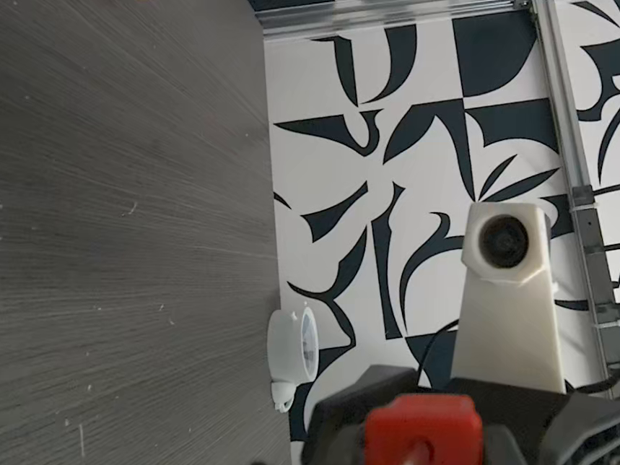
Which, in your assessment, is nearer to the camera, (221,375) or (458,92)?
(221,375)

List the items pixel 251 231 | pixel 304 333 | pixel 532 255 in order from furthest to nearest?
pixel 304 333
pixel 251 231
pixel 532 255

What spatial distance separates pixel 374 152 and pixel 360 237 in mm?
124

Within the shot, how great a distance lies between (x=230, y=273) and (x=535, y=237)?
38.0cm

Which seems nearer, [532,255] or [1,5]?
[532,255]

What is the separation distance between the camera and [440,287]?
69.8 centimetres

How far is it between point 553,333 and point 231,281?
38.4 centimetres

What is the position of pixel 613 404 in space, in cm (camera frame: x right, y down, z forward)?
(10.2, 5.5, 15.1)

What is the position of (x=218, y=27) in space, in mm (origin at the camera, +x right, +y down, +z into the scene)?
(-97, -216, 560)

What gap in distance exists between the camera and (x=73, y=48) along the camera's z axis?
1.074ft

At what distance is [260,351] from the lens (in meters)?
0.592

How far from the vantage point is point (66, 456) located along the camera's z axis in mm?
297

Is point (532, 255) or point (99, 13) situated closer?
point (532, 255)

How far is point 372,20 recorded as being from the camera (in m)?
0.752

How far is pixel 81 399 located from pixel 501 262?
24.3 cm

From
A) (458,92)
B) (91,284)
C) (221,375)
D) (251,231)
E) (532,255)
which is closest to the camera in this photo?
(532,255)

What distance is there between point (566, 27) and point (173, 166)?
0.626 metres

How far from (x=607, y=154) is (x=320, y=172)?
442mm

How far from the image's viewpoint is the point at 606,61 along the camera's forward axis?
662 millimetres

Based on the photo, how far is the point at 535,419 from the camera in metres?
0.166

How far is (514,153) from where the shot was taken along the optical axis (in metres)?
0.688

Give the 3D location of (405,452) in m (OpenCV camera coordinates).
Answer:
(0.017, 0.034, 0.084)

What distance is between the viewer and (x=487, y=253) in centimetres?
19.9
